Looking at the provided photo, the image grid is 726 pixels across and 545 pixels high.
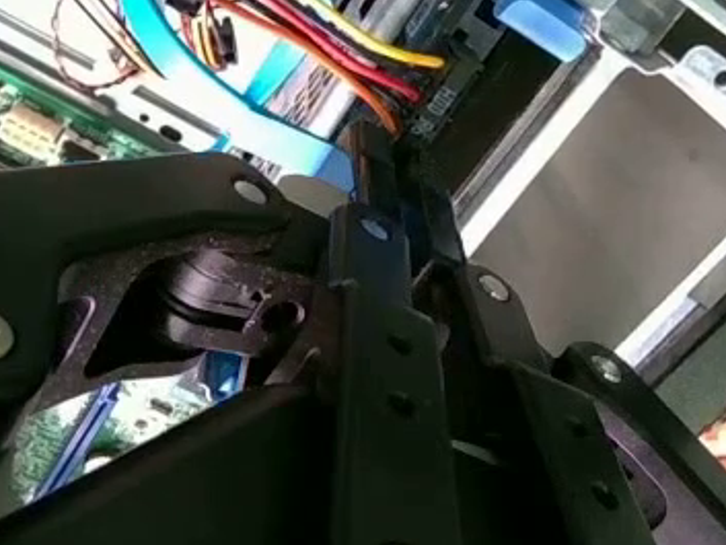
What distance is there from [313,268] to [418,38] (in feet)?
0.207

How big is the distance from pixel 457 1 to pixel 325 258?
6.7 centimetres

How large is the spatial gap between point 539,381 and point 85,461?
334 mm

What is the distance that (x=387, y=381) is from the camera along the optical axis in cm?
8.8

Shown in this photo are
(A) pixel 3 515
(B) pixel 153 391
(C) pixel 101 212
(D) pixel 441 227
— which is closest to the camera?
(A) pixel 3 515

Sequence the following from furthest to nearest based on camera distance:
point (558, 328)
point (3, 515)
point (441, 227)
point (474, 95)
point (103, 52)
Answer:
point (103, 52) > point (558, 328) > point (474, 95) > point (441, 227) > point (3, 515)

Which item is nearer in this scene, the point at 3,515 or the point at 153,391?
the point at 3,515

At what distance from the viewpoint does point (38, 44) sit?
0.292 metres

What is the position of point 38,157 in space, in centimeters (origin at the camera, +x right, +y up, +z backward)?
(-12.1, 4.3, -29.6)

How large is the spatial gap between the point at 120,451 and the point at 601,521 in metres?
0.342

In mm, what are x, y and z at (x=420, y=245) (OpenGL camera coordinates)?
(9, 4, -134)

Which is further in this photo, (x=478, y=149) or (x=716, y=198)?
(x=716, y=198)

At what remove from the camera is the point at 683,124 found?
224 mm

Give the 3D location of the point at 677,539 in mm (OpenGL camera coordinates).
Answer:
(40, -34, -106)

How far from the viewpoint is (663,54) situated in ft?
0.507

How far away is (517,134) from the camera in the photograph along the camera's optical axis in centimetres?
16.6

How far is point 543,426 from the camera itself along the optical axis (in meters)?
0.094

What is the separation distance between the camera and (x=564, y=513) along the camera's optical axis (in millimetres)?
82

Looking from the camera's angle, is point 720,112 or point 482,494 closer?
point 482,494

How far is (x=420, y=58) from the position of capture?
0.148m

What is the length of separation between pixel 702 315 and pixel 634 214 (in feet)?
0.211

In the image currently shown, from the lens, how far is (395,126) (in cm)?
15.5

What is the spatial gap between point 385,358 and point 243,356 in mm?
36
